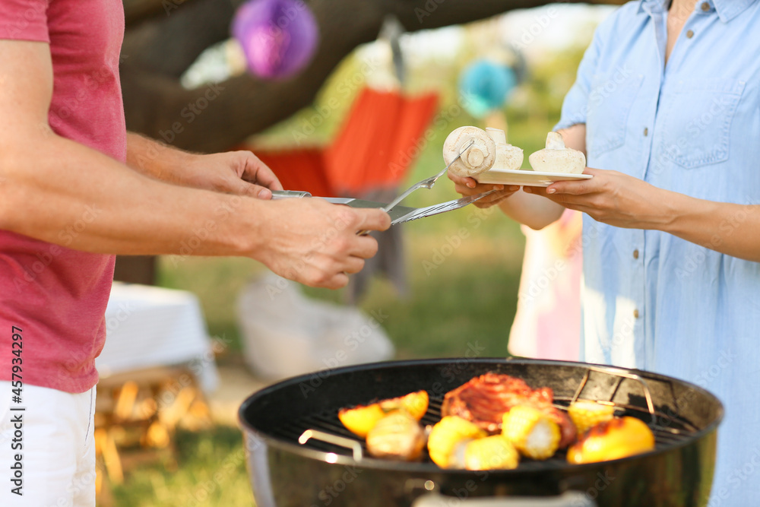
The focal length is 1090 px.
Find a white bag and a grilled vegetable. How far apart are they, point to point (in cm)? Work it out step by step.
White bag: at (304, 331), depth ≈ 484.6 cm
Grilled vegetable: at (379, 411), depth ≈ 146.6 cm
Difference in the image plane ≈ 36.3 cm
Depth difference = 484.6 − 146.6 = 338.0 cm
Distance = √(difference in the image plane² + depth difference²) = √(36.3² + 338.0²) = 339.9 cm
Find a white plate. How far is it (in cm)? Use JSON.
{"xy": [525, 178], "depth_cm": 162.6}
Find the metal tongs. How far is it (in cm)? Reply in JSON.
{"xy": [395, 211], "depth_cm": 151.1}
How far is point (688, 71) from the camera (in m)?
1.805
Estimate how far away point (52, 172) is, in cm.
132.8
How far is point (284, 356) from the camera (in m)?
4.764
